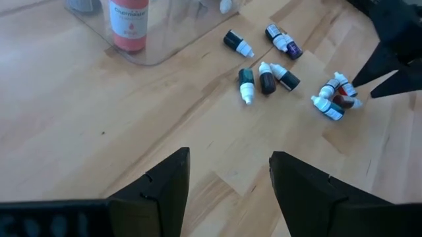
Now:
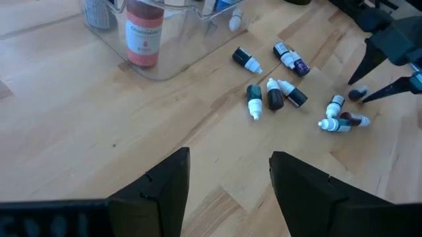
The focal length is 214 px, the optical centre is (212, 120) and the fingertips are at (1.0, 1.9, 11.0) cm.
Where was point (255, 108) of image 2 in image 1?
[247, 92]
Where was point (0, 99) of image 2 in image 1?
out of view
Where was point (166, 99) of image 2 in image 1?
[156, 84]
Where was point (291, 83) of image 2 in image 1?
[283, 66]
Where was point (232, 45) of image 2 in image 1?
[223, 28]
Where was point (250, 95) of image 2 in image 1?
[242, 79]
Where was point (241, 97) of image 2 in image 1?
[233, 82]
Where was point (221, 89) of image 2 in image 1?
[213, 73]
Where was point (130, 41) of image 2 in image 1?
[115, 24]
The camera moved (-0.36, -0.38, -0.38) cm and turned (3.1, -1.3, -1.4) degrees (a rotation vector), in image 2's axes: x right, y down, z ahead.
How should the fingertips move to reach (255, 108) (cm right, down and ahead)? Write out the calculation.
Same point in image 1: (247, 92)
Lens distortion: small
With the camera's turn undone = (247, 92) rotated by (-3.1, 1.3, 1.4) degrees = (252, 105)
Shift in x = 252 − 255 = -3 px, too small to triangulate
Estimated depth ≈ 26.3 cm
Right of the camera = (x − centre x) × depth ÷ focal length = (255 − 212) × 26.3 ÷ 214 = 5.3 cm
Down from the camera = (y − centre y) × depth ÷ focal length = (108 − 120) × 26.3 ÷ 214 = -1.5 cm
From the fingertips = (right, down, depth) − fingertips = (5.3, -1.5, 26.3) − (1.0, 1.9, 11.0) = (4.3, -3.4, 15.3) cm
Between the fingers? no
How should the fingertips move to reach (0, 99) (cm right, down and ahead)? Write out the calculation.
Same point in image 1: out of view, so can't triangulate
Estimated depth ≈ 19.4 cm
Right of the camera ≈ -19.5 cm
Down from the camera ≈ -2.0 cm
From the fingertips = (right, down, depth) − fingertips = (-19.5, -2.0, 19.4) − (1.0, 1.9, 11.0) = (-20.5, -3.9, 8.4) cm
Between the fingers? no
